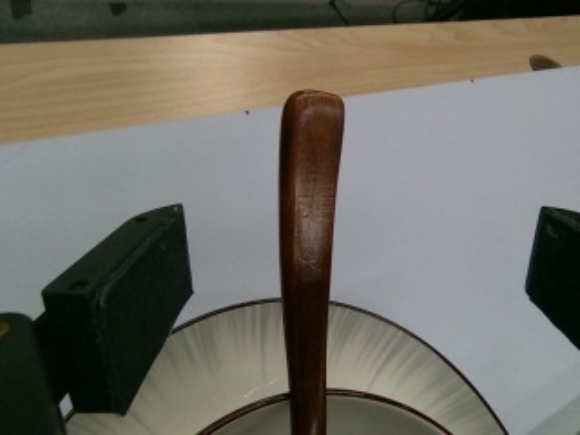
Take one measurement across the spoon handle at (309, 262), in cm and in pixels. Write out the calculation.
True size ≈ 1.2 cm
Edges: (282, 261), (331, 264)
Apparent size = √((331 − 282)² + (264 − 261)²) = 49 px
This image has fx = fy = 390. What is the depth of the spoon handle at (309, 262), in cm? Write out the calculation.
Depth = focal length × true size / apparent size = 390 × 1.2 / 49 = 9.6 cm
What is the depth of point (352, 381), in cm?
17.2
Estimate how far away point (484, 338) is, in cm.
21.3
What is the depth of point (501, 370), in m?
0.206
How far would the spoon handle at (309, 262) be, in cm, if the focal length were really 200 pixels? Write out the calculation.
Depth = focal length × true size / apparent size = 200 × 1.2 / 49 = 4.9 cm
